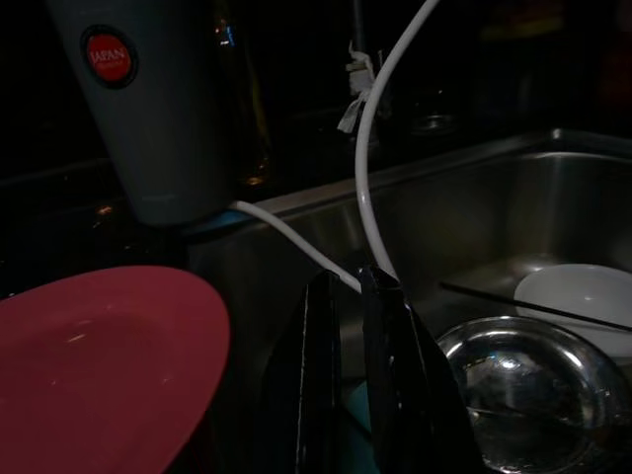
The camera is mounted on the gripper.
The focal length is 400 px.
Depth estimate for the point at (437, 153), please. Report lengths in centimetres. -> Approximately 50.9 cm
Is the point at (45, 441) further away from the camera than the point at (332, 276)? -> Yes
So which is further, the point at (587, 283) or the point at (153, 118)? -> The point at (587, 283)
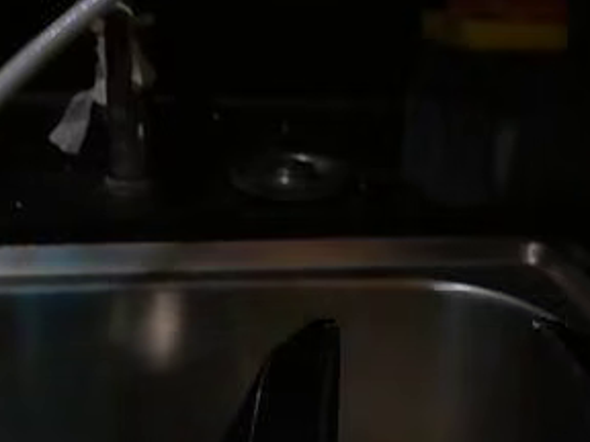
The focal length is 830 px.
Depth estimate for the point at (453, 58), please. Report lengths in centimetres. -> Approximately 50.1 cm
Is the point at (564, 338) further away from the camera than the point at (107, 56)? -> No
